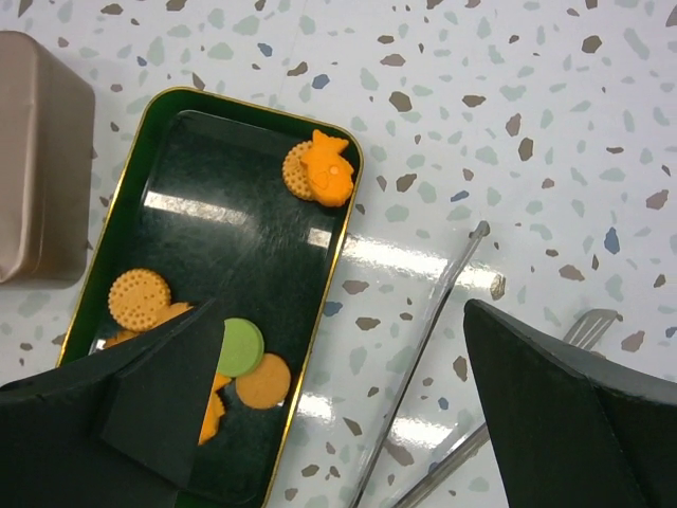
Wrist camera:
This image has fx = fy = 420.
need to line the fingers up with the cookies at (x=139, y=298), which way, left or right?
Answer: Left
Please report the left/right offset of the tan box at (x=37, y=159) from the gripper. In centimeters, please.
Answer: 21.6 centimeters left
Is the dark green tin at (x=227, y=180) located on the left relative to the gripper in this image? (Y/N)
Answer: Y
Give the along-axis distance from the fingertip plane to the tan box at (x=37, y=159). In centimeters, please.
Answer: Roughly 15.7 centimeters
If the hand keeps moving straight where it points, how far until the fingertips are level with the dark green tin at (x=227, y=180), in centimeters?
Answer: Roughly 18.9 centimeters
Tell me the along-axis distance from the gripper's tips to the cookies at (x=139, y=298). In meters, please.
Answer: Roughly 0.100 meters
